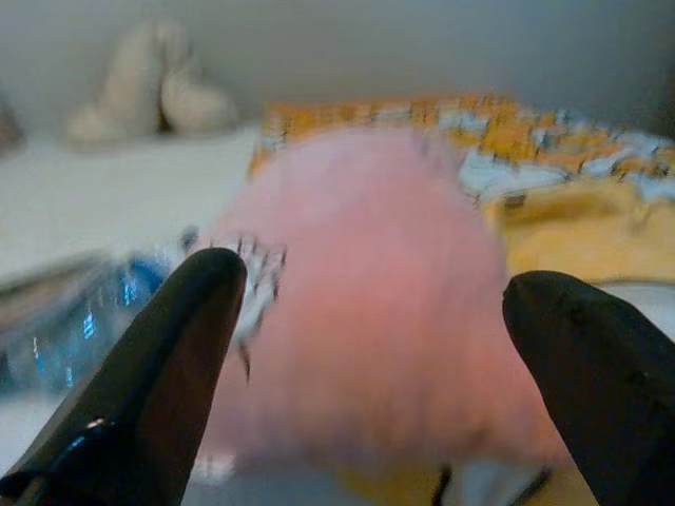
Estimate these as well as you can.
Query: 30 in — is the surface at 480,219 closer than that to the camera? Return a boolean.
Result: True
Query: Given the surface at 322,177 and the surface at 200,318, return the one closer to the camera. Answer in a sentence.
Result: In this photo, of the surface at 322,177 and the surface at 200,318, the one closer to the camera is the surface at 200,318.
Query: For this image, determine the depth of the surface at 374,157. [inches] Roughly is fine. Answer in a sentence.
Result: The camera is separated from the surface at 374,157 by 13 in.
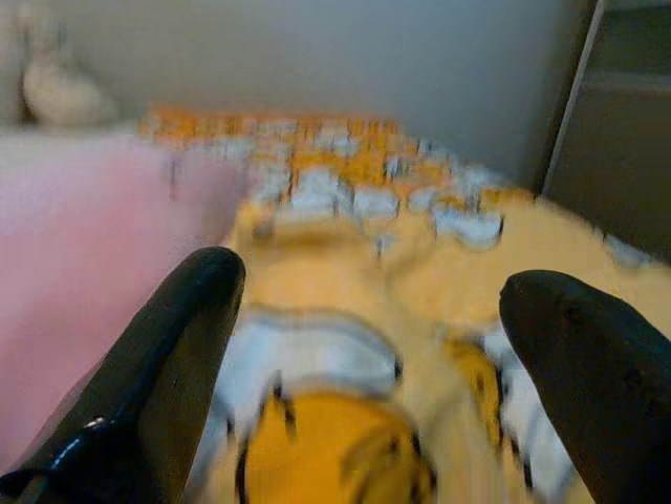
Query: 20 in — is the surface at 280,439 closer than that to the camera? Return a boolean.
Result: True
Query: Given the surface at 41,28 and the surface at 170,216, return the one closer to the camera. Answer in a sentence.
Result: In this photo, of the surface at 41,28 and the surface at 170,216, the one closer to the camera is the surface at 170,216.
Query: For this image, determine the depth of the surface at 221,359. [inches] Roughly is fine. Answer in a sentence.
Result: The camera is separated from the surface at 221,359 by 4 in.
